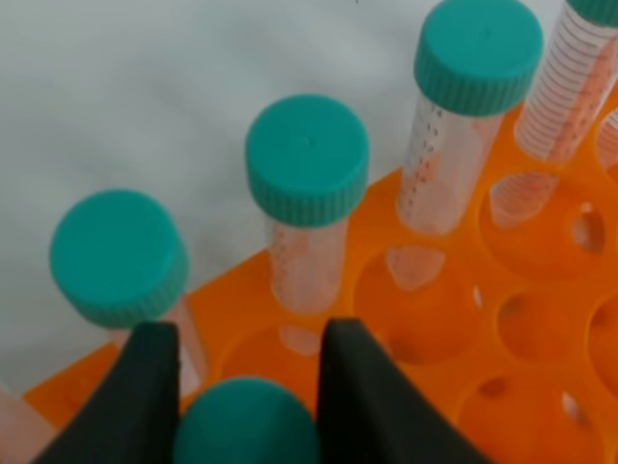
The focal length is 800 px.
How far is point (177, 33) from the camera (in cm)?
31.6
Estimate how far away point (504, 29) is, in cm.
14.5
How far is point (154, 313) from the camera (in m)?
0.138
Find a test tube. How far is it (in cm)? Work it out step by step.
Location: (247, 442)
Edges: (177, 436), (316, 436)
Apparent span = 316 - 177 = 139 px
Physical span ≈ 1.9 cm
Distance from the camera = focal length · physical span / apparent span = 800 · 1.9 / 139 = 10.9 cm
